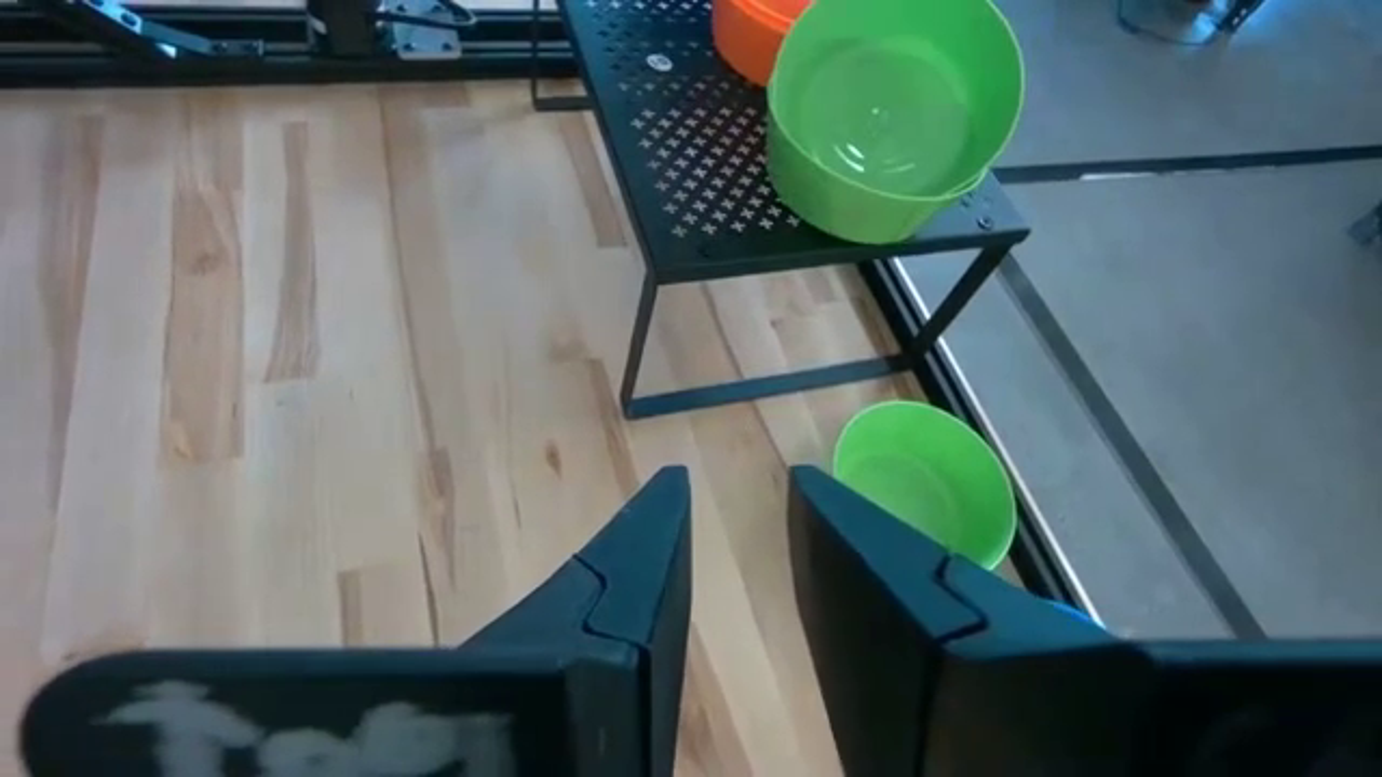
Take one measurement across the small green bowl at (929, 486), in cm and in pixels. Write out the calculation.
Real span ≈ 11.8 cm
Edges: (849, 421), (1018, 522)
Apparent span = √((1018 − 849)² + (522 − 421)²) = 197 px
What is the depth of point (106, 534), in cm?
36.5
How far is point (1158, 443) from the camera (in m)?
1.674
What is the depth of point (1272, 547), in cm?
157.9
